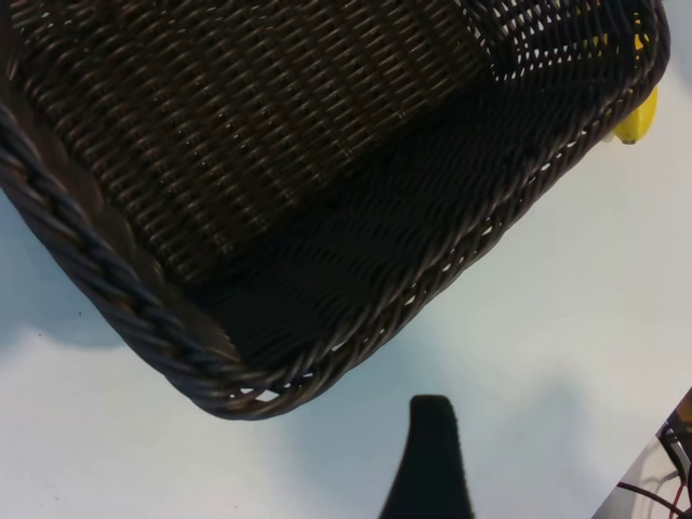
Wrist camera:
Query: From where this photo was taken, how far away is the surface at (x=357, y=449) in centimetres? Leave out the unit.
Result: 28.1
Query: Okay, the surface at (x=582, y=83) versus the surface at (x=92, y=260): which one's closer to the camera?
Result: surface at (x=92, y=260)
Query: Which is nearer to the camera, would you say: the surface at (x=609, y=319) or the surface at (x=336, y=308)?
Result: surface at (x=336, y=308)
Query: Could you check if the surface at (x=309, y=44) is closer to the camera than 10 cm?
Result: No.
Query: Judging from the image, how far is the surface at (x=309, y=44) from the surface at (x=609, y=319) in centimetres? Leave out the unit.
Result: 25.9
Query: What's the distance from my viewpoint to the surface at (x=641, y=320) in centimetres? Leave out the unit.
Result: 38.7
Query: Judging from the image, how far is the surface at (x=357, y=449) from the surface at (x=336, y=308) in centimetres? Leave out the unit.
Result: 10.5
